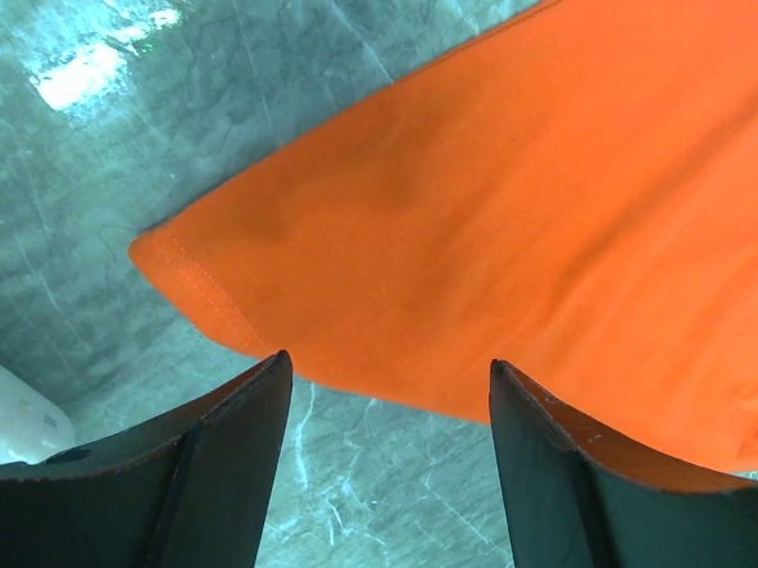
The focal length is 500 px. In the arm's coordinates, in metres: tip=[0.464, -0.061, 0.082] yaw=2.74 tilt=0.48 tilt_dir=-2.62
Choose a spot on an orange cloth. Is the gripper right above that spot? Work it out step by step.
Orange cloth: pixel (577, 201)
Going straight down, the gripper lands at: (347, 276)
Error right in the image ≈ 0.104 m
Error up in the image ≈ 0.022 m
Image right, in the arm's axes = (cos(yaw), sin(yaw)) = (cos(2.74), sin(2.74)) = (-0.920, 0.391)
Image up, in the arm's axes = (-sin(yaw), cos(yaw)) = (-0.391, -0.920)
Move = error right × image right + error up × image up = 0.104 × (-0.920, 0.391) + 0.022 × (-0.391, -0.920) = (-0.104, 0.020) m
Target = tip + move = (0.464, -0.061) + (-0.104, 0.020) = (0.360, -0.041) m
Length of the move = √((-0.104)² + 0.020²) = 0.106 m
Lined up (within 0.02 m)? 0.106 ≥ 0.02, so no
